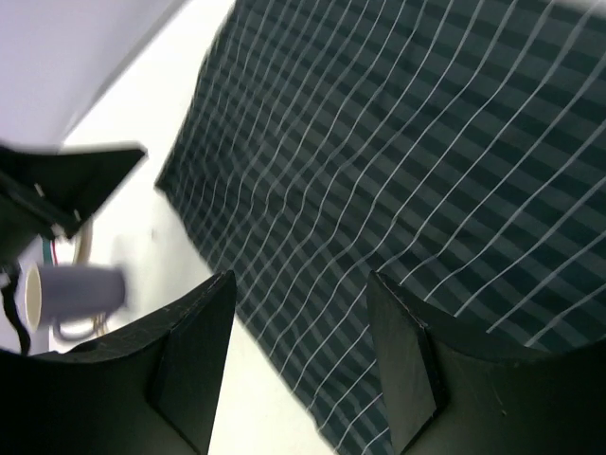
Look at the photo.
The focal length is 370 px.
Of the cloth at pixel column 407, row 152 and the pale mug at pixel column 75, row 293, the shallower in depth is the cloth.
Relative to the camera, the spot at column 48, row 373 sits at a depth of 4.5cm.
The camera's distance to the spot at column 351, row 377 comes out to 25.2cm.
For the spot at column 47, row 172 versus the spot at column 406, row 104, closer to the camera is the spot at column 406, row 104.
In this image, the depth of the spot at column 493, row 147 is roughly 19.8cm.
